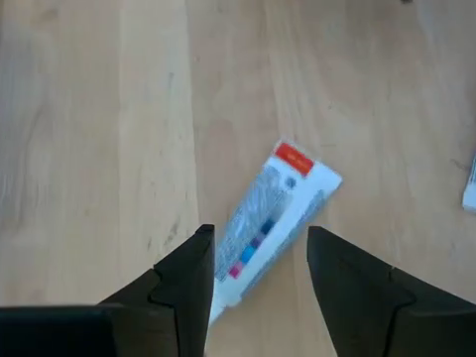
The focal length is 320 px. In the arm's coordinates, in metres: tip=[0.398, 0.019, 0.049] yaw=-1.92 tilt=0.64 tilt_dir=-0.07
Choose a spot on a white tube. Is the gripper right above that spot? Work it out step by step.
White tube: at (271, 223)
Spot straight below the gripper: (269, 246)
Gap right in the image ≈ 0.001 m
Gap up in the image ≈ 0.010 m
Image right, in the arm's axes = (cos(yaw), sin(yaw)) = (cos(-1.92), sin(-1.92)) = (-0.342, -0.940)
Image up, in the arm's axes = (-sin(yaw), cos(yaw)) = (0.940, -0.342)
Move = gap right × image right + gap up × image up = 0.001 × (-0.342, -0.940) + 0.010 × (0.940, -0.342) = (0.009, -0.004) m
Target = tip + move = (0.398, 0.019) + (0.009, -0.004) = (0.407, 0.015) m
Distance to move = √(0.009² + (-0.004)²) = 0.010 m
Lined up (within 0.02 m)? 0.010 < 0.02, so yes
